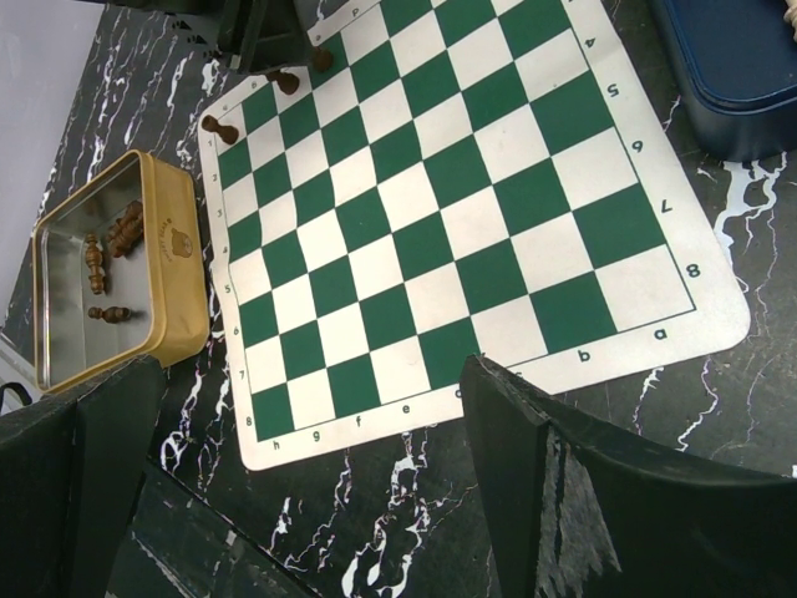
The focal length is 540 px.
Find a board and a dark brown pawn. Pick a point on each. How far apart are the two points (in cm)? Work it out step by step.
Board: at (453, 208), depth: about 34.7 cm
Dark brown pawn: at (227, 131), depth: about 47.3 cm
Difference across the image: about 19.3 cm
Depth difference = 47.3 - 34.7 = 12.6 cm
Straight-line distance = sqrt(difference across the image^2 + depth difference^2) = sqrt(19.3^2 + 12.6^2) = 23.0 cm
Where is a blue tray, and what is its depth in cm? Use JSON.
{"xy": [776, 106], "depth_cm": 21.6}
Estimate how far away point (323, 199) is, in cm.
41.0
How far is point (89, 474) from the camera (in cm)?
10.4
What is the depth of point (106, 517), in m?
0.113
